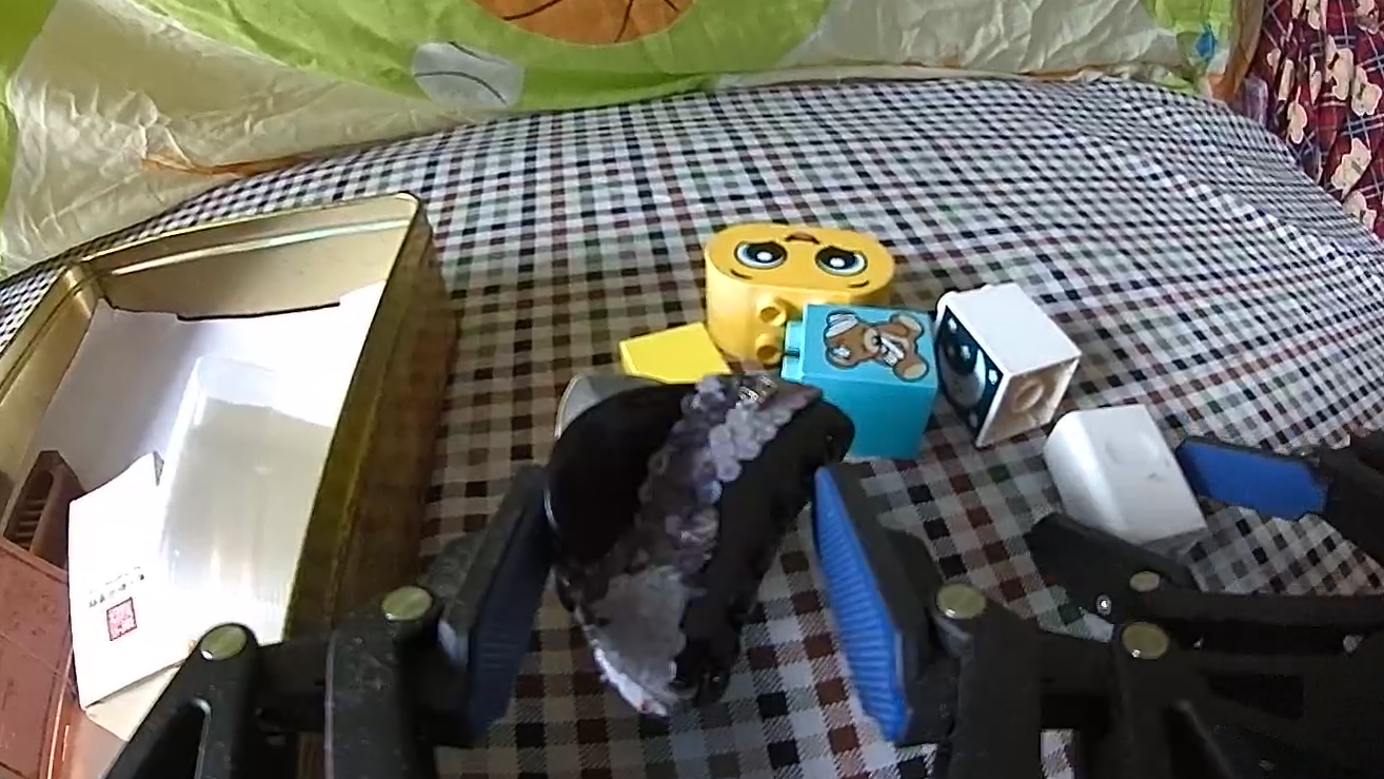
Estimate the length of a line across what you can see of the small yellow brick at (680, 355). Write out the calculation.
Physical span ≈ 2.6 cm
Edge pixels: (624, 369), (715, 347)
Span in pixels = √((715 − 624)² + (369 − 347)²) = 94 px
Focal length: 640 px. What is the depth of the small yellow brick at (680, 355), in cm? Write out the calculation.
Distance from the camera = focal length × physical span ÷ span in pixels = 640 × 2.6 ÷ 94 = 17.7 cm
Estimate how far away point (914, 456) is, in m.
0.178
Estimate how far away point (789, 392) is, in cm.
12.9
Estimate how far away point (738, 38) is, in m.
0.357
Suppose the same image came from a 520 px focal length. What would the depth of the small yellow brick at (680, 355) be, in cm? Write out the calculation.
Distance from the camera = focal length × physical span ÷ span in pixels = 520 × 2.6 ÷ 94 = 14.4 cm
